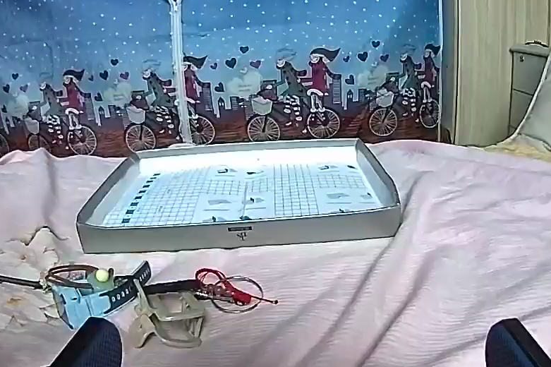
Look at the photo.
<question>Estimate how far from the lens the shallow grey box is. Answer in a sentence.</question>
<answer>Measured from the camera, the shallow grey box is 438 mm away.</answer>
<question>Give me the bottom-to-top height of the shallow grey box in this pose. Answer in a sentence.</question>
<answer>In this pose, the height of the shallow grey box is 28 mm.</answer>
